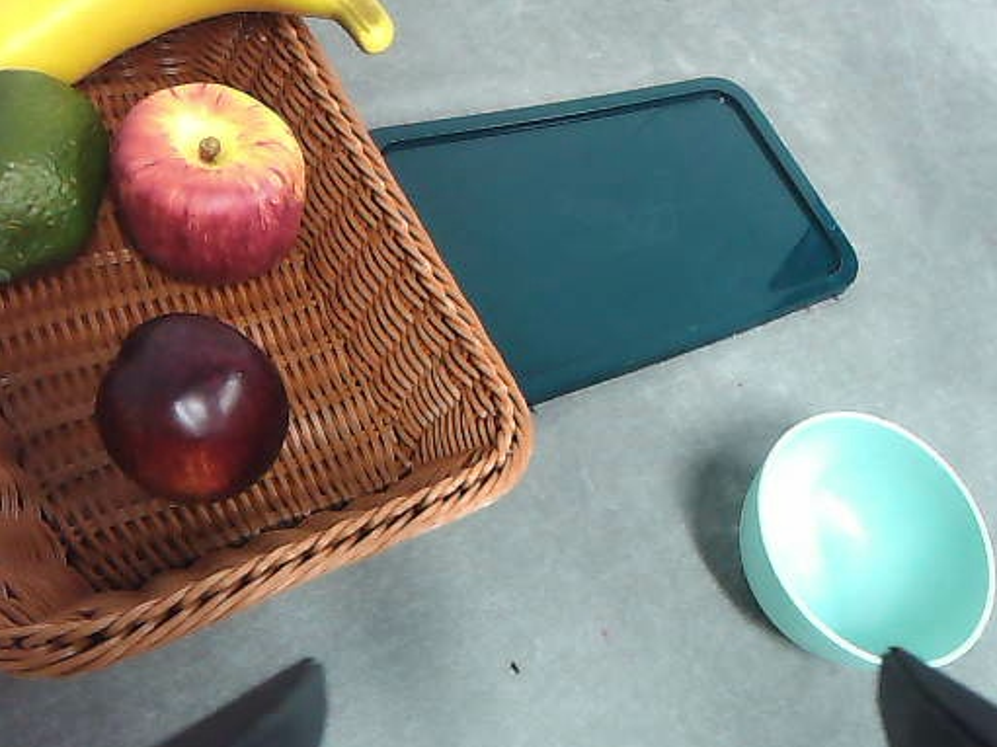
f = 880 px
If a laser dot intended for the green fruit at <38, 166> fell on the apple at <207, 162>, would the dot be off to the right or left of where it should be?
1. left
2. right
2
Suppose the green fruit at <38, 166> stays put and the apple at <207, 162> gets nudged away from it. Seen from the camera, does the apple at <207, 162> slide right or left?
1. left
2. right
2
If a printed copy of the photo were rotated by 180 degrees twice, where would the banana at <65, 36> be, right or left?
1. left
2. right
1
